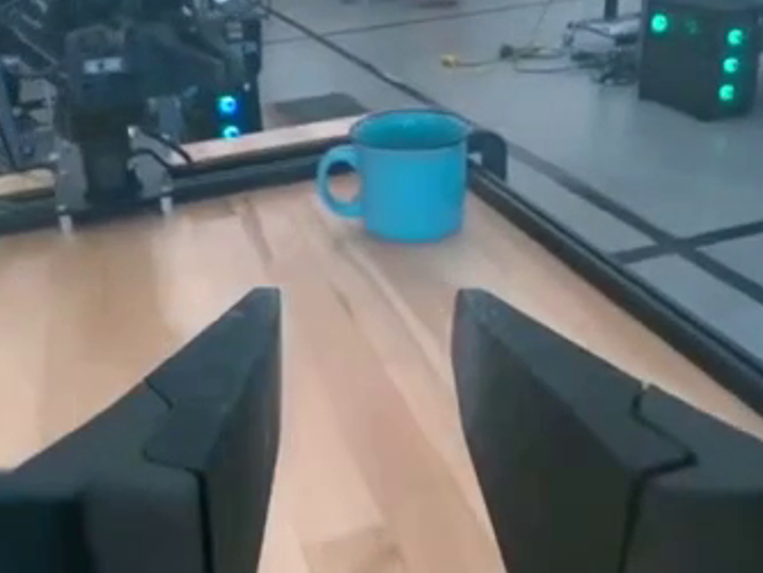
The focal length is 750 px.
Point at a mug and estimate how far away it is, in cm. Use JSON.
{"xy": [408, 173], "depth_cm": 65.6}
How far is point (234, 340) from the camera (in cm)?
8.7
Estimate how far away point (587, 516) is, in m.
0.067
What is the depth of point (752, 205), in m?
2.599
